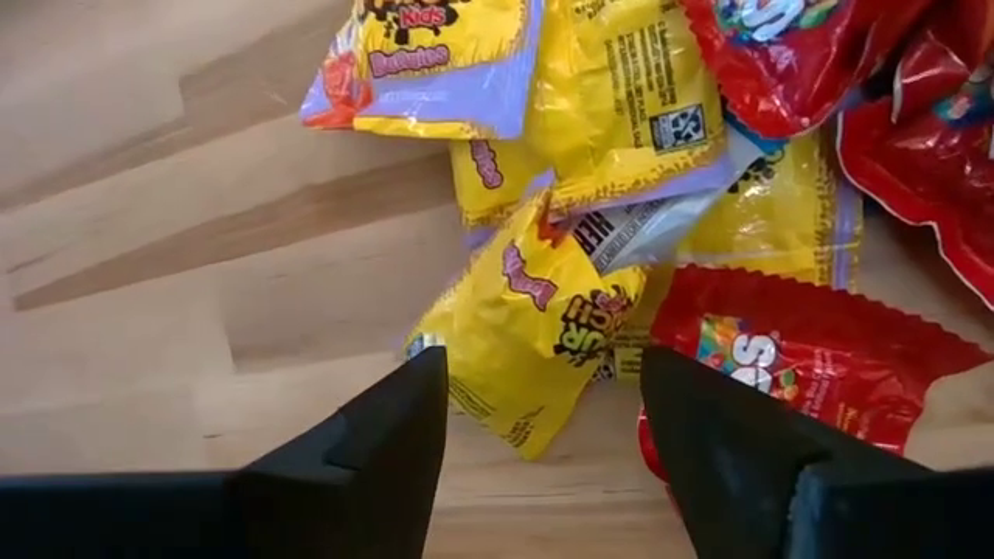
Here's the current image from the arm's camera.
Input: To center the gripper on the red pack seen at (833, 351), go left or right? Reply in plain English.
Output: My answer: right.
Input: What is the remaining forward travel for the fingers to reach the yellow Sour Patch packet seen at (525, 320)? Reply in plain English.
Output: Something like 1.6 centimeters.
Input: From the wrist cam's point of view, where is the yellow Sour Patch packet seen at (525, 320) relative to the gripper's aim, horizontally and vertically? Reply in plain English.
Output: 0.6 centimeters to the left and 0.3 centimeters up to line up with the yellow Sour Patch packet seen at (525, 320).
